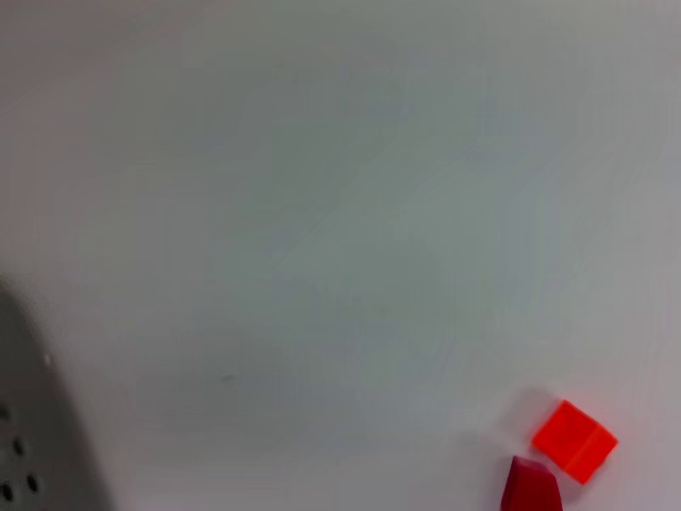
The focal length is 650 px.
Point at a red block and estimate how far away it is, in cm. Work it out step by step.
Location: (578, 444)
Opposite edges: (556, 464), (592, 420)
Size in pixels = sqrt((592 - 556)^2 + (464 - 420)^2) = 57 px
Actual size: about 1.5 cm
Depth = focal length * actual size / size in pixels = 650 * 1.5 / 57 = 17.1 cm
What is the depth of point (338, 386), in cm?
19.8
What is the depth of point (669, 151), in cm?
19.1
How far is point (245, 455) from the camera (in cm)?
20.0
